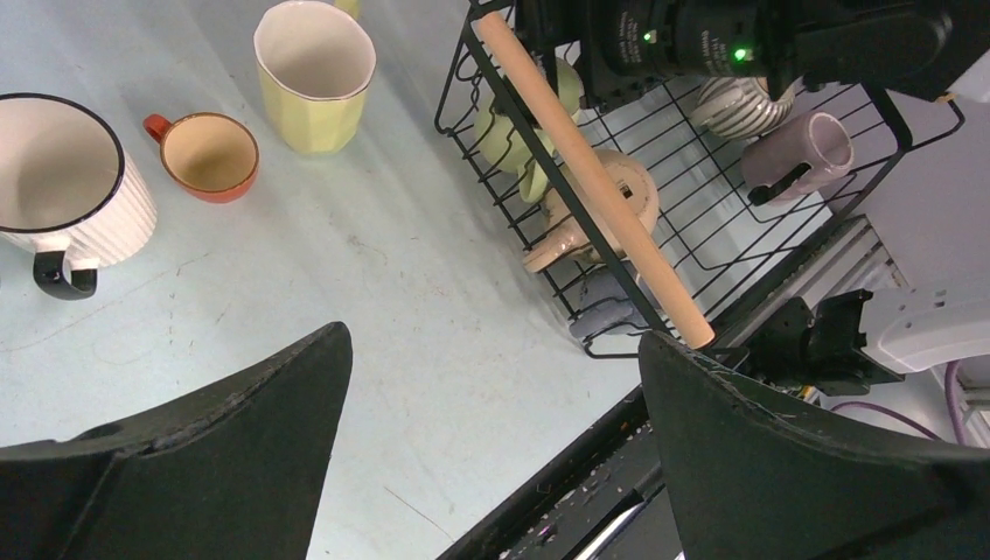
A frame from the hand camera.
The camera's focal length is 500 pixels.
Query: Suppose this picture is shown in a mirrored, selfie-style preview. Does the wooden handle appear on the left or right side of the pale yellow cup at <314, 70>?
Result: Left.
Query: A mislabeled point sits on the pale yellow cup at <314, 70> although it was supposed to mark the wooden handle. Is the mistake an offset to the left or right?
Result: Left.
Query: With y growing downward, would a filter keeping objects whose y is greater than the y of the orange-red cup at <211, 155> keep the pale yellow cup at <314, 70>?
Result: No.
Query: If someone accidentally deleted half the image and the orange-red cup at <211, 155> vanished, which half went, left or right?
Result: Left.
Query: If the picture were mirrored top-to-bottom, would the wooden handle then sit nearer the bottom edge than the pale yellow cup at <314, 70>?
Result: No.
